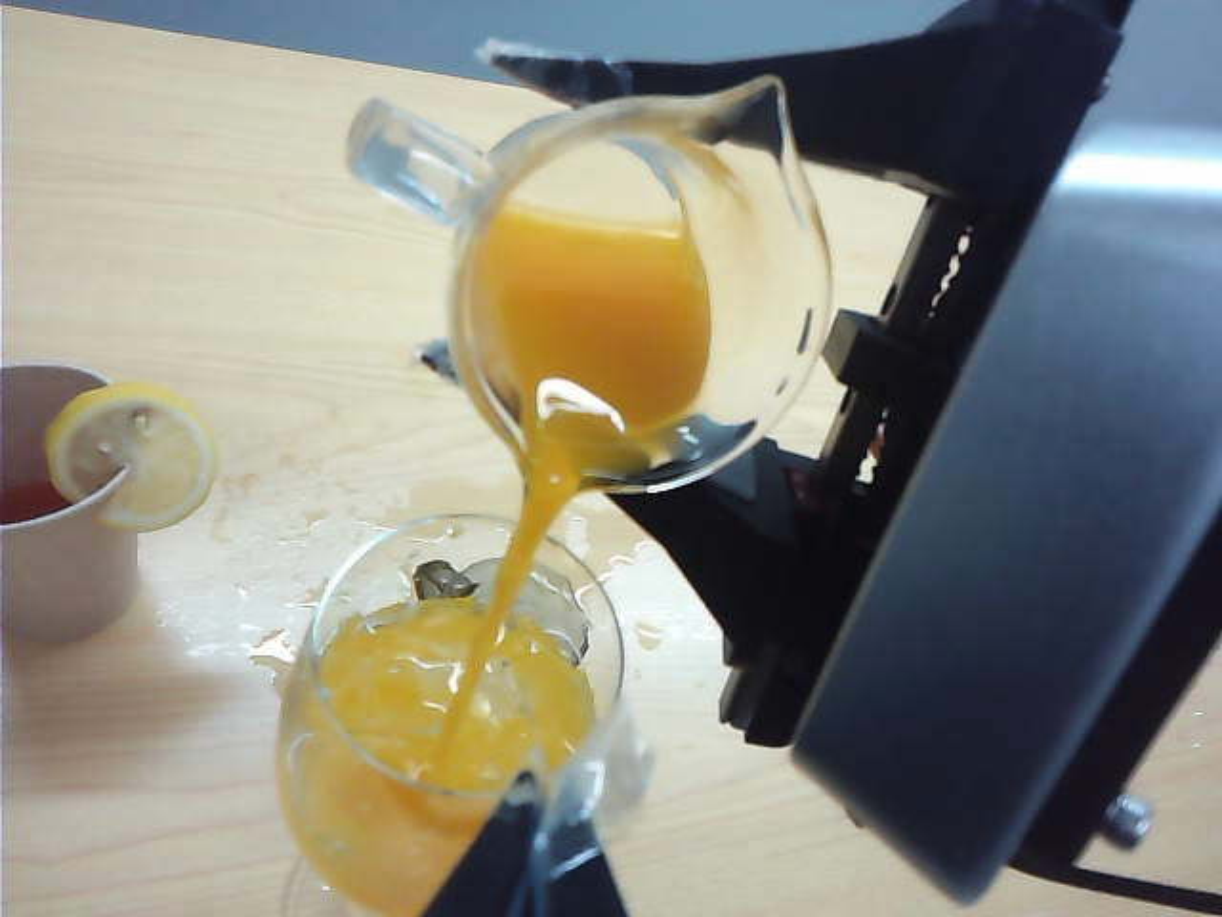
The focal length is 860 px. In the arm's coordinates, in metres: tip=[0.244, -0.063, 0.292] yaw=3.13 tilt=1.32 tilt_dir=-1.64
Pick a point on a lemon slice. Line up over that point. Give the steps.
Lemon slice: pixel (130, 453)
Spot straight below the gripper: below the picture
Gap right in the picture ≈ -0.134 m
Gap up in the picture ≈ 0.173 m
Picture right, in the arm's axes = (cos(yaw), sin(yaw)) = (cos(3.13), sin(3.13)) = (-1.000, 0.012)
Picture up, in the arm's axes = (-sin(yaw), cos(yaw)) = (-0.012, -1.000)
Move = gap right * picture right + gap up * picture up = -0.134 * (-1.000, 0.012) + 0.173 * (-0.012, -1.000) = (0.132, -0.175) m
Goal = tip + move = (0.244, -0.063) + (0.132, -0.175) = (0.376, -0.238) m
Length of the move = sqrt(0.132^2 + (-0.175)^2) = 0.219 m
Lined up to begin with (within 0.02 m)? 0.219 >= 0.02, so no
